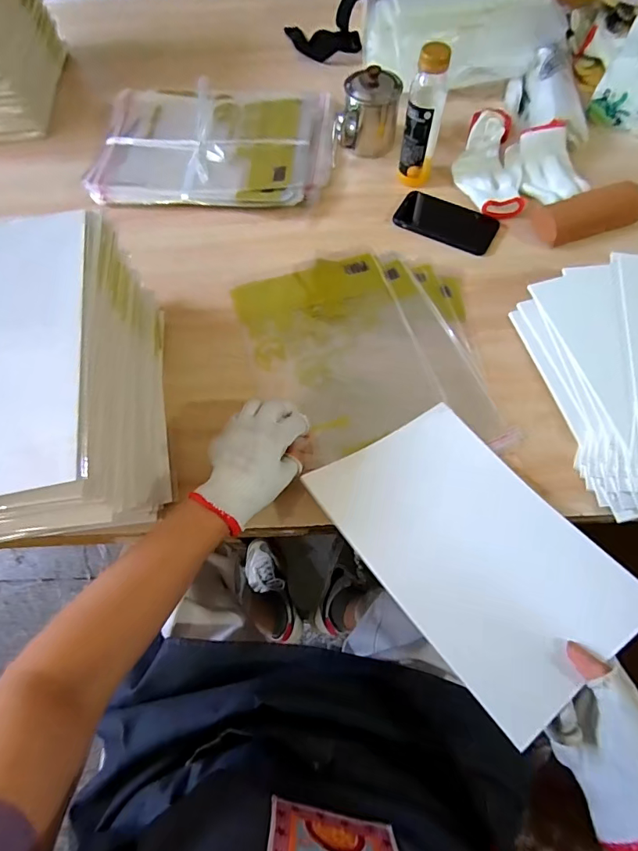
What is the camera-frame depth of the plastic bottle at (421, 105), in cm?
63.7
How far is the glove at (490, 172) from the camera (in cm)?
69.2
